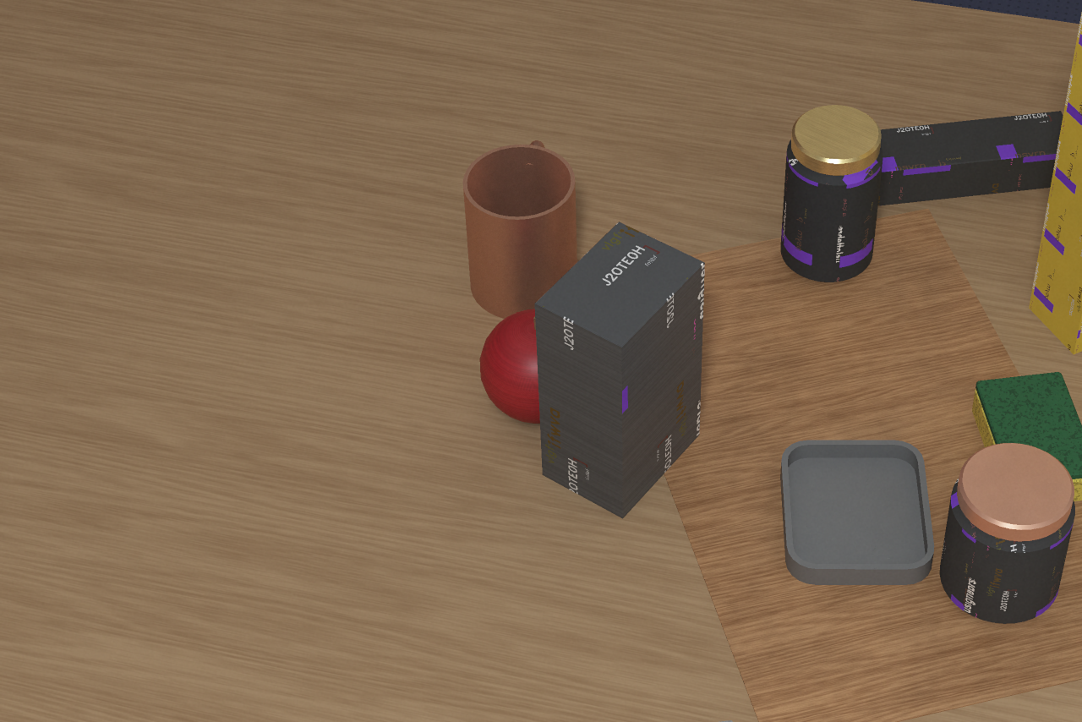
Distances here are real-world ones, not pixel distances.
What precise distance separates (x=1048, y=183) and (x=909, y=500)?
0.339 m

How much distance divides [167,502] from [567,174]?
1.188 ft

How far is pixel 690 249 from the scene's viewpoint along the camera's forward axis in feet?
5.527

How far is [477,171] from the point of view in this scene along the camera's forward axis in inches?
63.54

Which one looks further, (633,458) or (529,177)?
(529,177)

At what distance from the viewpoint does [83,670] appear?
143.6 cm

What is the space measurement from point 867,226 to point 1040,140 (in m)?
0.178

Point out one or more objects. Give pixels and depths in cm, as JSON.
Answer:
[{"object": "box", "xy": [620, 368], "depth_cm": 140.2}, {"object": "tray", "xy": [855, 512], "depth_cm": 150.1}]

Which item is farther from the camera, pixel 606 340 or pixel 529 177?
pixel 529 177

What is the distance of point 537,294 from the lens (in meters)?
1.621

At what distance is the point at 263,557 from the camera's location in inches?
58.85

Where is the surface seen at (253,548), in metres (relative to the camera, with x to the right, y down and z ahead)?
(-0.191, 0.124, 1.500)

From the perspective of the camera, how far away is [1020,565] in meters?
1.388

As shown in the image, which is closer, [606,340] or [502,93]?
[606,340]

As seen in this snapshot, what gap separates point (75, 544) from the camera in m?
1.508

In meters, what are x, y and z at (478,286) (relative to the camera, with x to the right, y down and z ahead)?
(-0.046, -0.054, 1.637)

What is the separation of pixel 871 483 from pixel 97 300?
58.2cm

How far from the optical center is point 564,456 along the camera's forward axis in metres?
1.504
